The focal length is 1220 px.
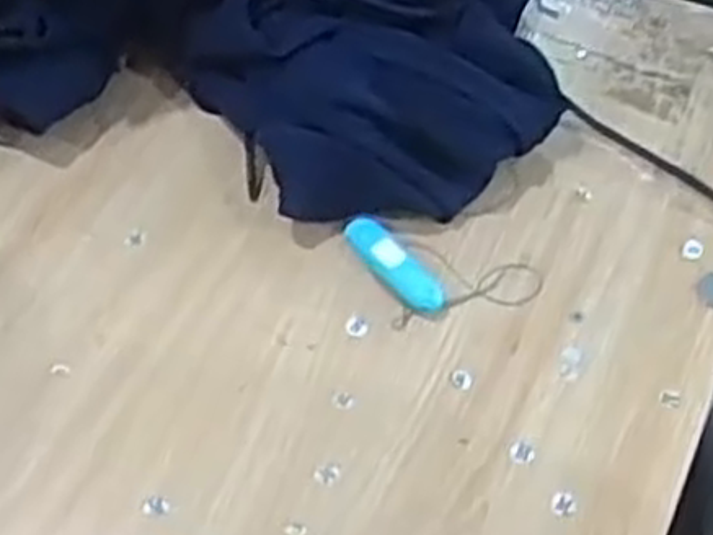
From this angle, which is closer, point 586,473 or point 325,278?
point 586,473

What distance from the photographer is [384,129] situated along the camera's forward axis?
61.0 cm

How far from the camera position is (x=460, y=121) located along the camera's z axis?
61.8 centimetres

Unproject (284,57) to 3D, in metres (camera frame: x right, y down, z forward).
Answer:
(-0.038, -0.112, 0.651)

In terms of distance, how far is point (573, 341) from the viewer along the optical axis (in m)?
0.600

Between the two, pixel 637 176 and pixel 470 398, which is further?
pixel 637 176

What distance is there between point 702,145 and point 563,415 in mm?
191

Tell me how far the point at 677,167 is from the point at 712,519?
0.715 ft

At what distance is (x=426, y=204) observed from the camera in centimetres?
64.2

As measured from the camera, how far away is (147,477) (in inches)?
22.30

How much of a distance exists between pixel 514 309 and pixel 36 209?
0.856ft

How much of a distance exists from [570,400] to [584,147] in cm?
16.1

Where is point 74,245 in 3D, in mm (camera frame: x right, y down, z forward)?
(-148, -12, 644)

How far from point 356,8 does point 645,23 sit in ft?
0.649

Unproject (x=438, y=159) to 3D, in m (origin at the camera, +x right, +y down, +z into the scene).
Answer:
(0.042, -0.055, 0.621)

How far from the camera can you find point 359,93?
62.4 cm

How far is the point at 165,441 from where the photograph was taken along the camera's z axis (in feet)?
1.896

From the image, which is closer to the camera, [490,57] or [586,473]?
[586,473]

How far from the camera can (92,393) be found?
59.2cm

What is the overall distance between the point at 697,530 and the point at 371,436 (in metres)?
0.261

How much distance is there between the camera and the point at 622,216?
644 millimetres
